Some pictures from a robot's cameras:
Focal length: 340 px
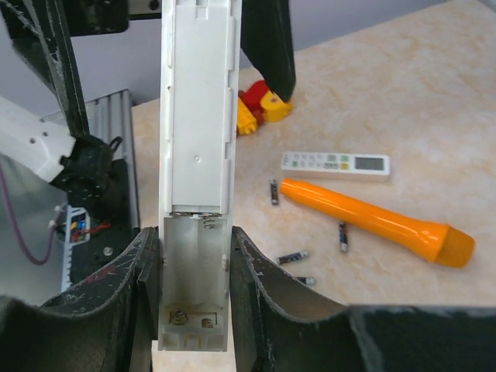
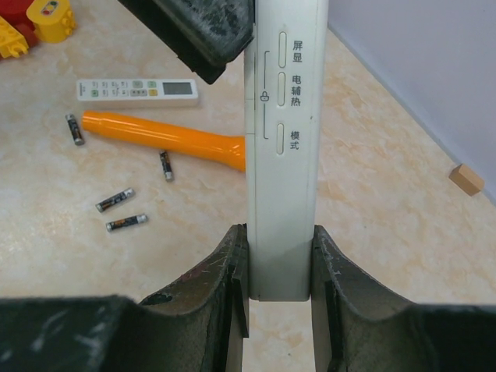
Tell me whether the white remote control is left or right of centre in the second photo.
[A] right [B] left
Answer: [B] left
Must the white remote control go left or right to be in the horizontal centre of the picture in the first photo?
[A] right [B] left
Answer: [B] left
